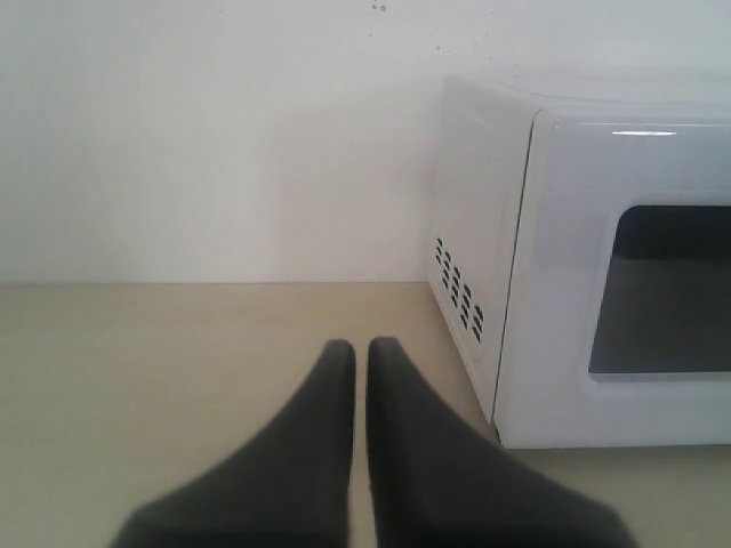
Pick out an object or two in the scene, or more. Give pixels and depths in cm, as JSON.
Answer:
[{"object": "white wall", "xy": [207, 137], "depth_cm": 60.8}, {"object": "microwave", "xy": [548, 287], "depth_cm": 36.0}]

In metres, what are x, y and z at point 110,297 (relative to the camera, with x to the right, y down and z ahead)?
(-0.286, 0.055, 0.640)

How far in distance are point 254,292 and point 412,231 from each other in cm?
20.3

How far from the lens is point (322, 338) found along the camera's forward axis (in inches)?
22.76

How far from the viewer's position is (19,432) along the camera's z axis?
0.43 meters

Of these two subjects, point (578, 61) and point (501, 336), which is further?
point (578, 61)

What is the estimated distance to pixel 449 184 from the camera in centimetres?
57.5

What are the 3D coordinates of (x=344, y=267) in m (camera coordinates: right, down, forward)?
(-0.023, 0.023, 0.684)

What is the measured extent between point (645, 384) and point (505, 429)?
102 mm

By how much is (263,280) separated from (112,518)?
349 millimetres

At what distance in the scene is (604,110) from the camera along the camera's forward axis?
329 millimetres

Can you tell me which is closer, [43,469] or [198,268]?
[43,469]

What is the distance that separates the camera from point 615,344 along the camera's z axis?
383 millimetres

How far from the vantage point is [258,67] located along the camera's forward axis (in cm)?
58.3

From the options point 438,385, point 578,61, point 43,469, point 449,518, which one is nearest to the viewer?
point 449,518

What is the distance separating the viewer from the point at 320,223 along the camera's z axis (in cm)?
65.8

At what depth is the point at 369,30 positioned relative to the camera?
0.58 m

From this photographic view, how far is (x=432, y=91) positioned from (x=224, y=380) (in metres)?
0.36
